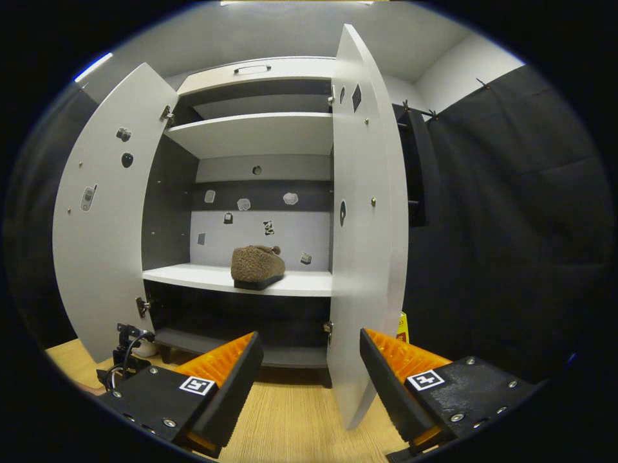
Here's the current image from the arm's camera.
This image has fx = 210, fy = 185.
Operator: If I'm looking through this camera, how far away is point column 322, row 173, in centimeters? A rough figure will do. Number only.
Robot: 70
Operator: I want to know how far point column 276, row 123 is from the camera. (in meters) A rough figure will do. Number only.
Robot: 0.48
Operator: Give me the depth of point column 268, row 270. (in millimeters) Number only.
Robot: 414
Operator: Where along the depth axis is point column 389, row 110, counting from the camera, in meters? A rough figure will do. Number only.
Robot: 0.15
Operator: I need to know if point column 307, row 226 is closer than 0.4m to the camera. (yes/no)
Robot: no
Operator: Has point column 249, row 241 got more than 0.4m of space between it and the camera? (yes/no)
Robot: yes
